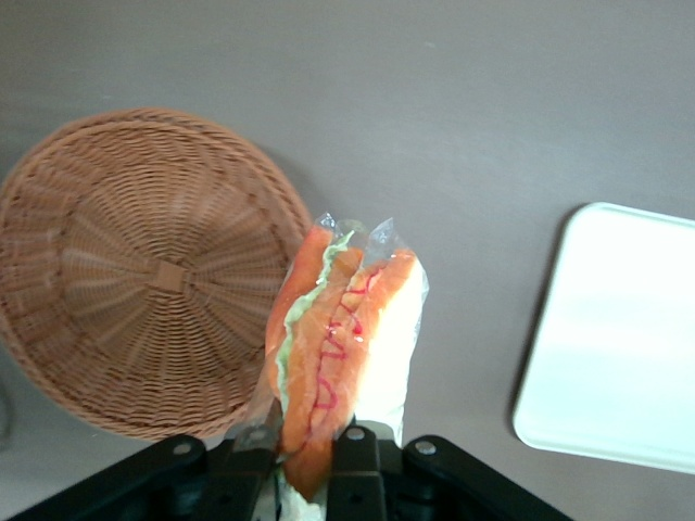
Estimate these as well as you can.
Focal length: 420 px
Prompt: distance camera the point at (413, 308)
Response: 149 millimeters

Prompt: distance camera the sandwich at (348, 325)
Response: 136 millimeters

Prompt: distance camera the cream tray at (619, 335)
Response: 439 millimeters

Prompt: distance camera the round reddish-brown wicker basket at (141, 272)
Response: 396 millimeters

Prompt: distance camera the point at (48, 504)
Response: 90 millimeters

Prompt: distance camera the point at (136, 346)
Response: 413 millimeters

